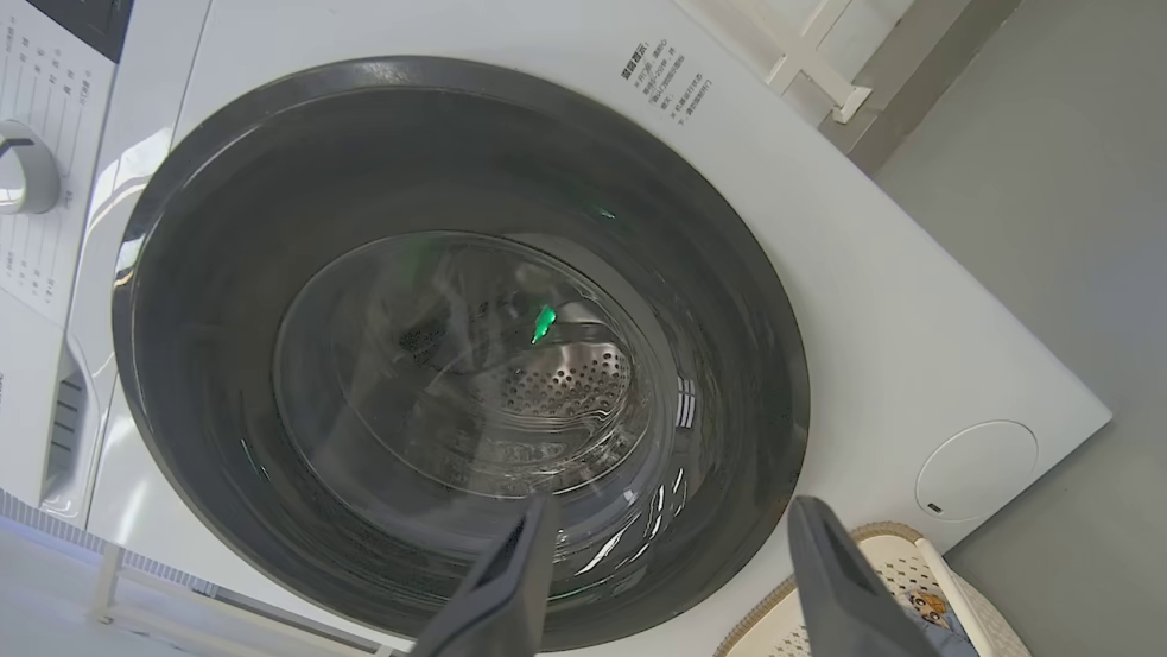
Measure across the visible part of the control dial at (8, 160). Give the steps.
Actual span ~ 5.6 cm
Edges: (8, 119), (8, 214)
Apparent span = 214 - 119 = 95 px
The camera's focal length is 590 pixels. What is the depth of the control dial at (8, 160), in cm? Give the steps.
Depth = focal length * actual span / apparent span = 590 * 5.6 / 95 = 34.8 cm
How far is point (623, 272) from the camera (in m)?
0.372
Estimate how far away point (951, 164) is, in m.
0.886
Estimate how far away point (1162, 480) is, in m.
0.441
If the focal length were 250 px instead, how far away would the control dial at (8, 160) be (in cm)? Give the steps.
Depth = focal length * actual span / apparent span = 250 * 5.6 / 95 = 14.7 cm
